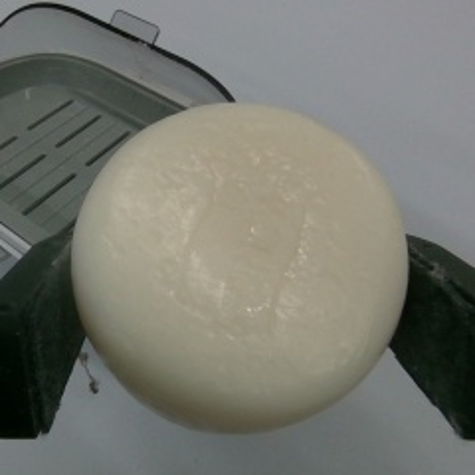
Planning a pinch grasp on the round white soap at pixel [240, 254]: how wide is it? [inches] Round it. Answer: 2 in
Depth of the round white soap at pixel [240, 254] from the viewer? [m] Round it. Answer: 0.06 m
